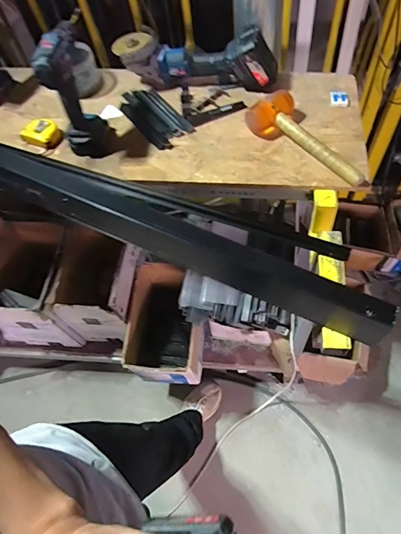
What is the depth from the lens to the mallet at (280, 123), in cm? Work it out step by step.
Edges: (271, 94), (355, 187)
Physical size across the line of sight ≈ 26.6 cm
Apparent size = sqrt((355 - 271)^2 + (187 - 94)^2) = 125 px
Focal length ≈ 370 px
Distance from the camera = focal length * physical size / apparent size = 370 * 26.6 / 125 = 78.7 cm
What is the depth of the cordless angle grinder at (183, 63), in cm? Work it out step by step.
Edges: (125, 66), (275, 57)
Physical size across the line of sight ≈ 35.3 cm
Apparent size = sqrt((275 - 125)^2 + (66 - 57)^2) = 150 px
Distance from the camera = focal length * physical size / apparent size = 370 * 35.3 / 150 = 87.1 cm
